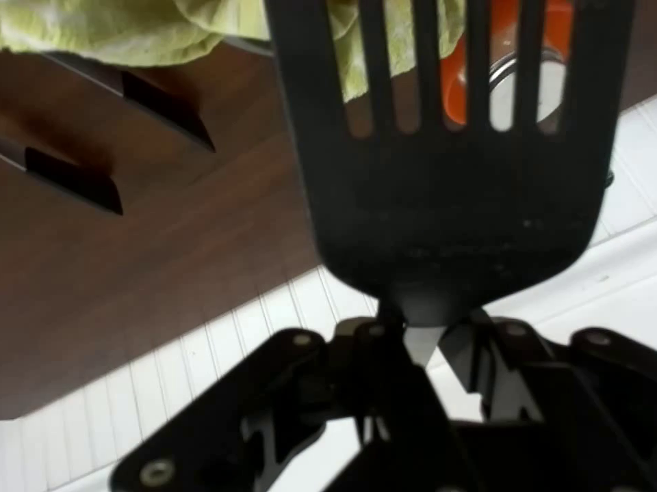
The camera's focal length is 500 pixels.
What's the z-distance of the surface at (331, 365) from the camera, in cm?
12 centimeters
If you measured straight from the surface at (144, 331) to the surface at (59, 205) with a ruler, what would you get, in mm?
298 millimeters
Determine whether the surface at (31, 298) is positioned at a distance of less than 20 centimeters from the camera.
no
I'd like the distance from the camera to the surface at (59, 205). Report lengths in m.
0.36 meters
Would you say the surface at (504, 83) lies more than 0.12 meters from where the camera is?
yes
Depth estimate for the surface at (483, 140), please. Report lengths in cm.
10 centimeters
